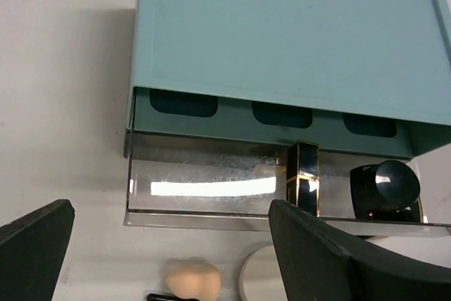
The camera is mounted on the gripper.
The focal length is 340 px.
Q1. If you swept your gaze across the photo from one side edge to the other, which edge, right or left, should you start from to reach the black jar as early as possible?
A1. right

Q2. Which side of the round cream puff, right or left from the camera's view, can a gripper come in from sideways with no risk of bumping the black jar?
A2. left

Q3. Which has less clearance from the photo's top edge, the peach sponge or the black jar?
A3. the black jar

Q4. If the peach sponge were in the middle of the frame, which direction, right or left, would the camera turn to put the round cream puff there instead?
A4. right

